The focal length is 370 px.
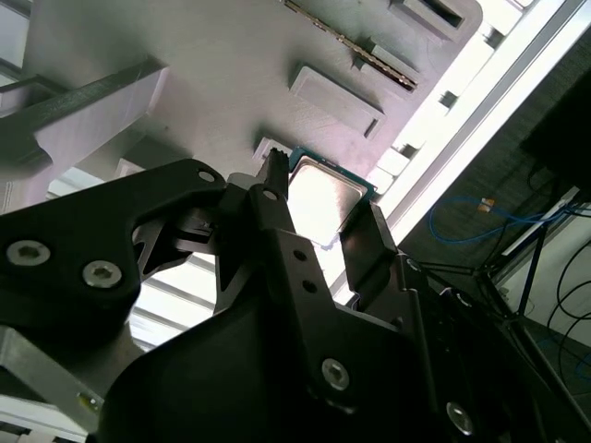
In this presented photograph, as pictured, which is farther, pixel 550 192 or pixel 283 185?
pixel 550 192

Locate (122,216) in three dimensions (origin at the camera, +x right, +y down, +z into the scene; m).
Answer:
(-0.040, 0.000, 0.084)

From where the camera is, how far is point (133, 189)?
94 mm

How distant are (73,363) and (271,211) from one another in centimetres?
6.2

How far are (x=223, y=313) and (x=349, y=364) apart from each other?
0.028 m

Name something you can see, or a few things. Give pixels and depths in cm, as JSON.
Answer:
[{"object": "cpu", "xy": [324, 205], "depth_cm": 15.7}]

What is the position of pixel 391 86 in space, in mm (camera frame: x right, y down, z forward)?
(56, -77, 211)

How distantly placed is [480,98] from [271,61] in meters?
0.132

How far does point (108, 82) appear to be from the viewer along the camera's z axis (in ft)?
0.545

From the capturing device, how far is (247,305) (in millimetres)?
82

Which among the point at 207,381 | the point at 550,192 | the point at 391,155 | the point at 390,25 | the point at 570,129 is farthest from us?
the point at 550,192

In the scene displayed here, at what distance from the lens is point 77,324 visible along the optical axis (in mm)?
65

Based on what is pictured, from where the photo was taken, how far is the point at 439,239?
4.309 ft

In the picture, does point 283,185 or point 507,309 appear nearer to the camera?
point 283,185

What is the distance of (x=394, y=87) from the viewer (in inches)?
8.30

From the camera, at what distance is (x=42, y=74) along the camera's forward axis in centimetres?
21.8

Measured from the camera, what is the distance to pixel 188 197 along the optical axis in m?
0.103
